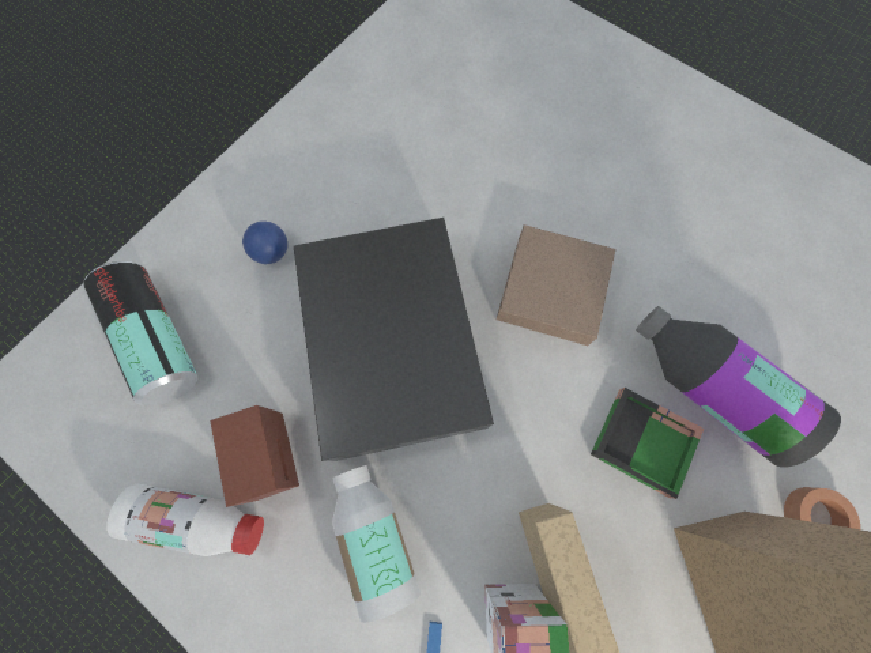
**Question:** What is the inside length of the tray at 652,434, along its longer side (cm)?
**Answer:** 7

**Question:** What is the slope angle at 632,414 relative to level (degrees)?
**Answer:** 0

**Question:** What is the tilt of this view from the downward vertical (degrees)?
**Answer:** 17

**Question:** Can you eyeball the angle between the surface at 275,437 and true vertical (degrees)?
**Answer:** 0

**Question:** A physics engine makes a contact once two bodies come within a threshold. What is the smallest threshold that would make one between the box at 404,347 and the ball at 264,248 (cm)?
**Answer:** 2

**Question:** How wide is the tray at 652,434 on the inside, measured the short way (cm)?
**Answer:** 6

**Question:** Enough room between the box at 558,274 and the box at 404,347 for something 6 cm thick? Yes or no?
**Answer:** No

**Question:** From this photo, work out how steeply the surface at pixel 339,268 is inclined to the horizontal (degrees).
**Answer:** 0

